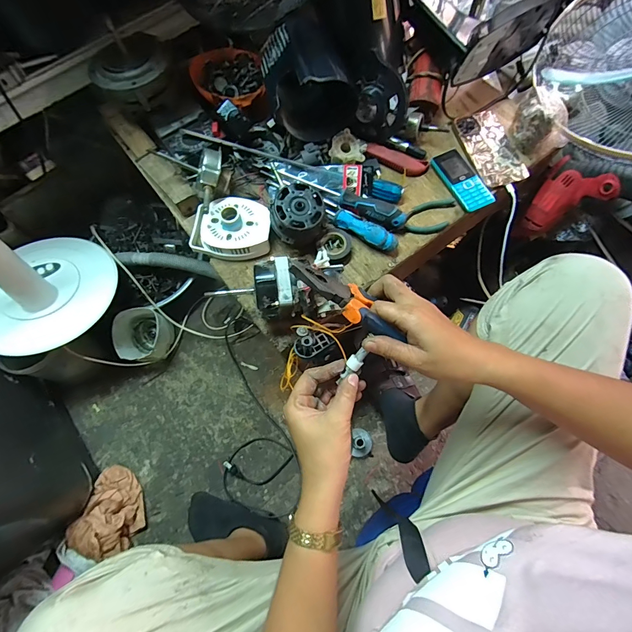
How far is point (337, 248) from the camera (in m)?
0.557
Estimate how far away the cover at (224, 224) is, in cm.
57.3
